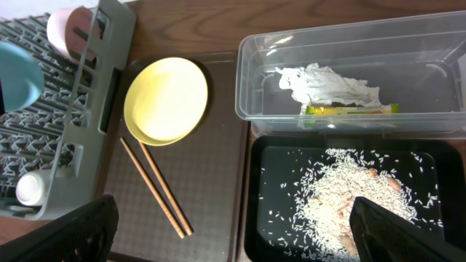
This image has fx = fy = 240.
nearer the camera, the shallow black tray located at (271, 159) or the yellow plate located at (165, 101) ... shallow black tray
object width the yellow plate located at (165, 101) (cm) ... 19
